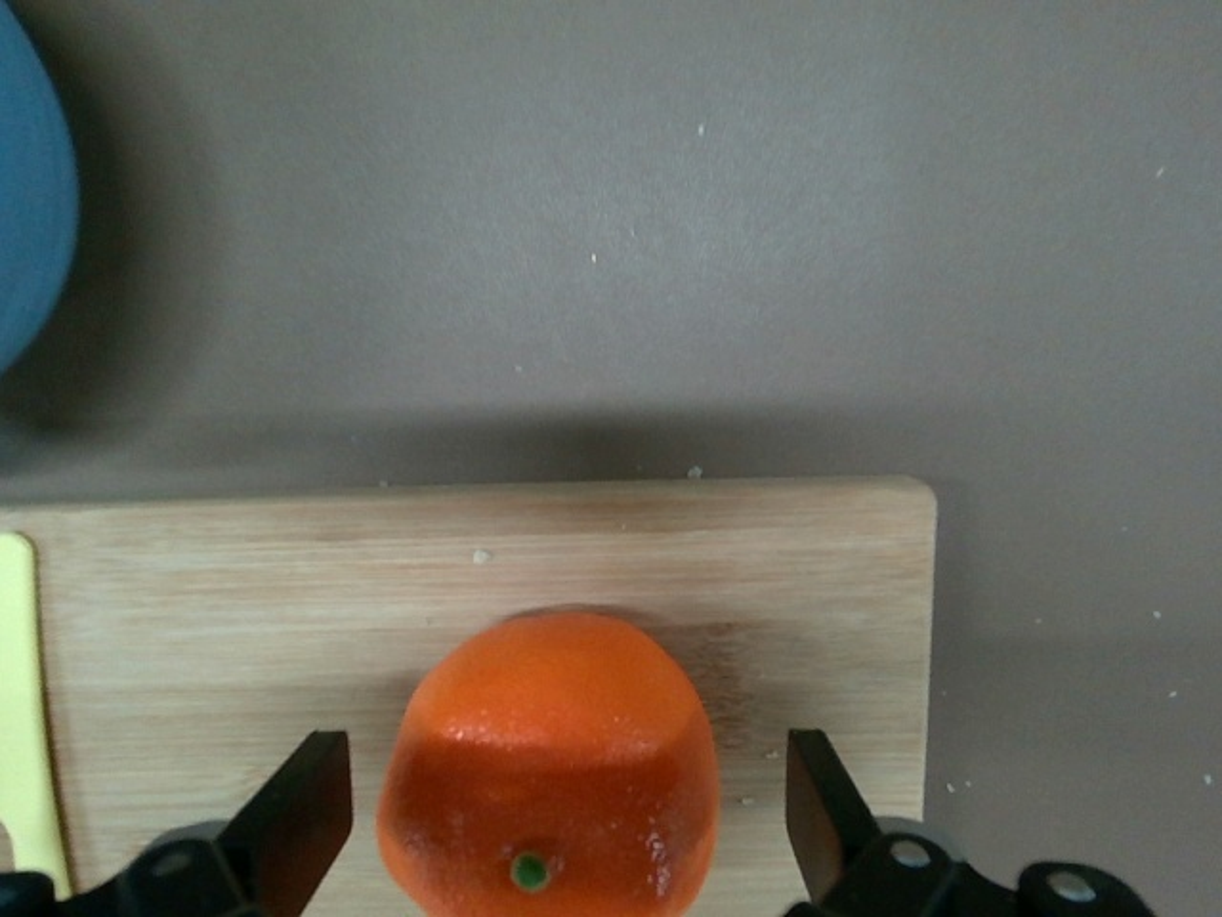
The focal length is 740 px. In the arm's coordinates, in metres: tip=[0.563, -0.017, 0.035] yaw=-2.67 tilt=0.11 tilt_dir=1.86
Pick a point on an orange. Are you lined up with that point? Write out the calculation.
Orange: at (554, 788)
Going straight down, the gripper lands at: (570, 746)
Offset right in the image ≈ -0.001 m
Offset up in the image ≈ 0.007 m (as if seen from straight overhead; perspective puts the point's pixel below the landing spot)
Image right, in the arm's axes = (cos(yaw), sin(yaw)) = (cos(-2.67), sin(-2.67)) = (-0.891, -0.454)
Image up, in the arm's axes = (-sin(yaw), cos(yaw)) = (0.454, -0.891)
Move = offset right × image right + offset up × image up = -0.001 × (-0.891, -0.454) + 0.007 × (0.454, -0.891) = (0.004, -0.006) m
Target = tip + move = (0.563, -0.017) + (0.004, -0.006) = (0.567, -0.023) m
Distance to move = √(0.004² + (-0.006)²) = 0.007 m
Lined up (within 0.02 m)? 0.007 < 0.02, so yes
